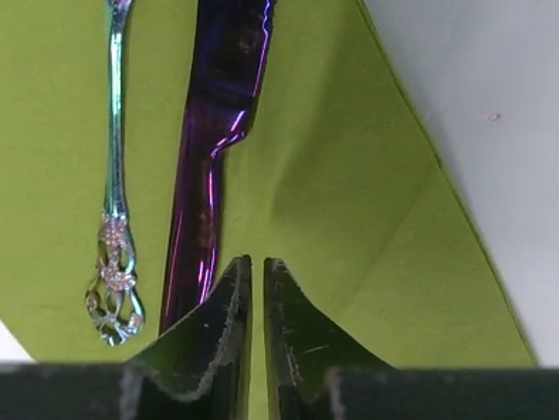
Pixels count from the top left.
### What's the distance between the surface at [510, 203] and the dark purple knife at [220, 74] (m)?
Around 0.081 m.

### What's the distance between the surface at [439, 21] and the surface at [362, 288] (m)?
Around 0.079 m.

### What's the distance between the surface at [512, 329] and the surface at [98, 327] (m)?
Around 0.151 m.

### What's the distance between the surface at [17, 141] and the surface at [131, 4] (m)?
Around 0.070 m.

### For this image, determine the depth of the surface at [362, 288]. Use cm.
Around 16.7 cm.

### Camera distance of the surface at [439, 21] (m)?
Around 0.124 m.

